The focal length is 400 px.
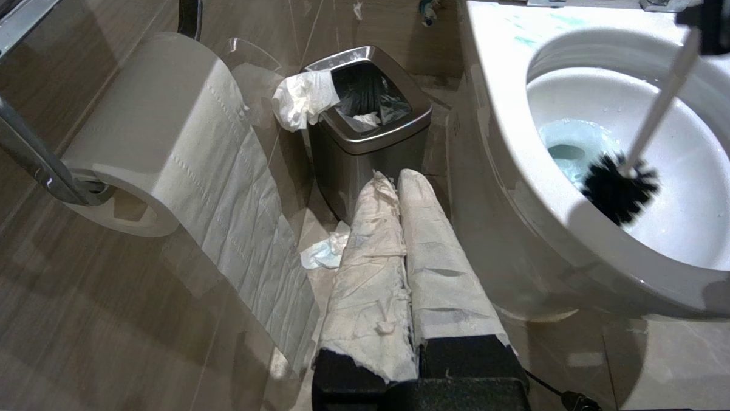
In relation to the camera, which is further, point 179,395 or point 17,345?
point 179,395

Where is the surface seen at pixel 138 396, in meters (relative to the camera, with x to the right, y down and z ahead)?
(-0.204, 0.171, 0.349)

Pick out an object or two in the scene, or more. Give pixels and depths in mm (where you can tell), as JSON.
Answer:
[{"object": "toilet brush", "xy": [660, 112]}, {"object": "toilet paper roll", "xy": [169, 123], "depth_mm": 216}, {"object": "steel waste bin", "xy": [369, 130]}, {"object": "cleaner", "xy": [566, 144], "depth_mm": 683}]

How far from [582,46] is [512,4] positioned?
123 millimetres

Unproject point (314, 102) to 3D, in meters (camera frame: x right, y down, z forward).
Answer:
(-0.084, -0.172, 0.662)

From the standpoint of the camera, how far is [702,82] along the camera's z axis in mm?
568

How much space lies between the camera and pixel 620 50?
0.594m

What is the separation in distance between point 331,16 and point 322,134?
1.482 ft

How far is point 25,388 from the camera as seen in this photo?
0.780ft

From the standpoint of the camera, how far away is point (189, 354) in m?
0.431

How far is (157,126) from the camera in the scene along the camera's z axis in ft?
0.694

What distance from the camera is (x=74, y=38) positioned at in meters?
0.245

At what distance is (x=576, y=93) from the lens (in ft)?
2.081

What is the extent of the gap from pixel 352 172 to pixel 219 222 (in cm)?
45.5

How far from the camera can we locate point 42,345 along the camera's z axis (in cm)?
24.6

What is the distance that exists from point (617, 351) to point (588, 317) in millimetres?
72

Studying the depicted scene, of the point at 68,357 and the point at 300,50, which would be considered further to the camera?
the point at 300,50

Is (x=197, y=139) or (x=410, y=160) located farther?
(x=410, y=160)
